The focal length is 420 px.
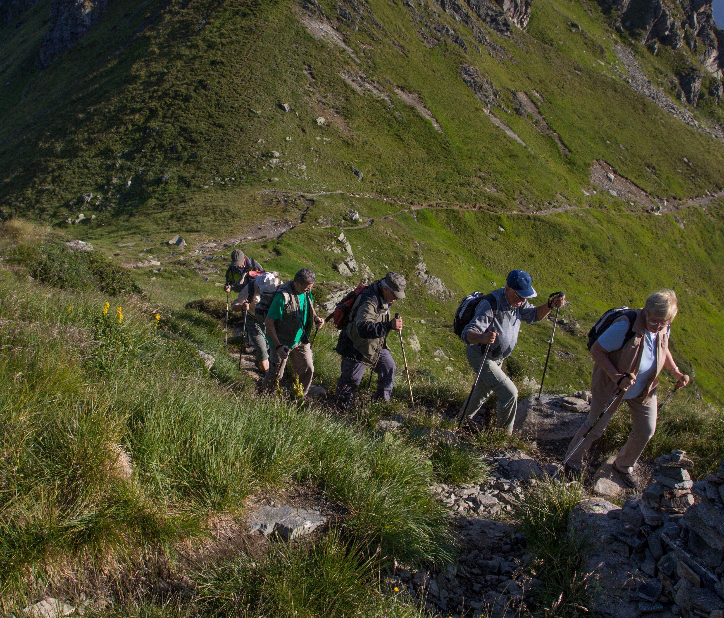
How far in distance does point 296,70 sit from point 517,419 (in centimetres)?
5350

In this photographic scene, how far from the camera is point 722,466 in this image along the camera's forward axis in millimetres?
3242

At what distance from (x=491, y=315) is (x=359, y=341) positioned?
1797 mm

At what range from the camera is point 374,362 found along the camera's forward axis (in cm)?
607

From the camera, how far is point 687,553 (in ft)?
10.2

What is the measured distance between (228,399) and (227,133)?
136ft

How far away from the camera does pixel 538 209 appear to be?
52.6 m

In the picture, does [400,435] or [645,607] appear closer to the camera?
[645,607]

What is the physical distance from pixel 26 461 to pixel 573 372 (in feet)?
94.7

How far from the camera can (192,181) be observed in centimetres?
3578

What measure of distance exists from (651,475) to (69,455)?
217 inches

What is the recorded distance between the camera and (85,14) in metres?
66.8

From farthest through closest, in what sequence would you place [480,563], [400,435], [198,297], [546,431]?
[198,297] → [546,431] → [400,435] → [480,563]

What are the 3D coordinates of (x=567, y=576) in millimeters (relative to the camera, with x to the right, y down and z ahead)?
(1585, 2065, 3275)

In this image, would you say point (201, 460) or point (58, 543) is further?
point (201, 460)

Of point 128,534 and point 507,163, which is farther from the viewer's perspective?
point 507,163

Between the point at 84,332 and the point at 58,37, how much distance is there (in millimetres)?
87901

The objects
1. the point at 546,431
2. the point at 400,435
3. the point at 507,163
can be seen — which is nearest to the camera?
the point at 400,435

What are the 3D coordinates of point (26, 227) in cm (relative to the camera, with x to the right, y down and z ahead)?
(-1039, -253, 1316)

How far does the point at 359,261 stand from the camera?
28.3m

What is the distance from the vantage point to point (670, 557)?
3201 mm

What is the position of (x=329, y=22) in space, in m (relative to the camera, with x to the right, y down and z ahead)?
(-4.56, -39.59, 58.78)

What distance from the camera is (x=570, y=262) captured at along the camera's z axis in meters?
47.3
